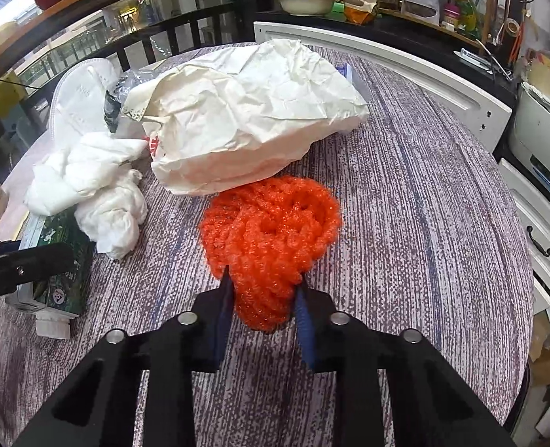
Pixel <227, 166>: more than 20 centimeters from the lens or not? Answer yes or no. no
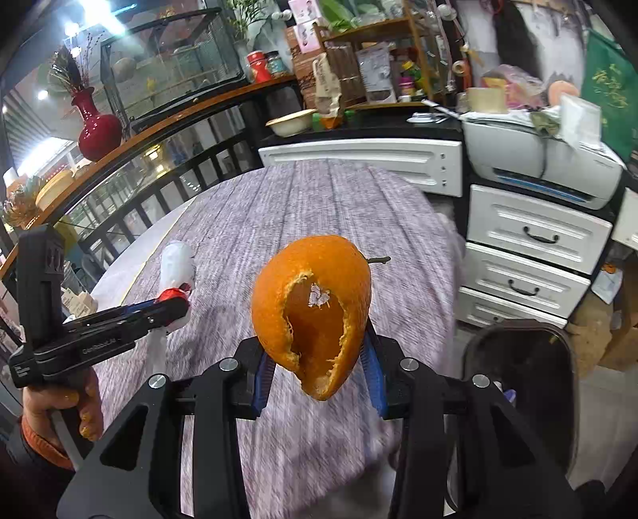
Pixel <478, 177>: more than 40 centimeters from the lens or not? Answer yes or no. yes
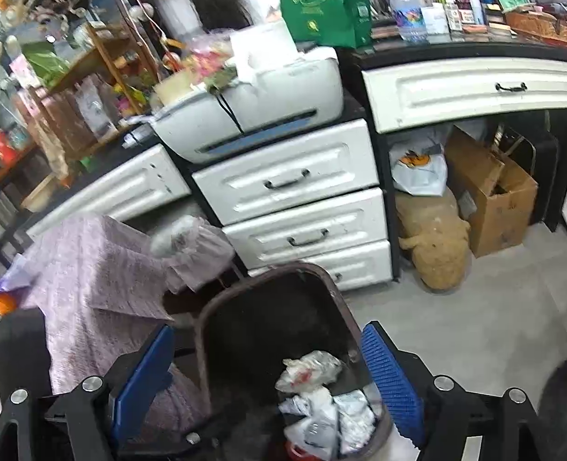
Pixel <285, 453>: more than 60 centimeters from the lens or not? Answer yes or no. no
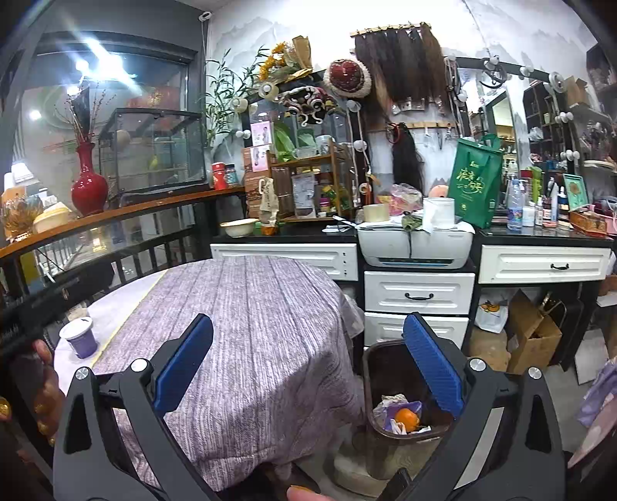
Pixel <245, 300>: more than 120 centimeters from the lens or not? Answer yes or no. no
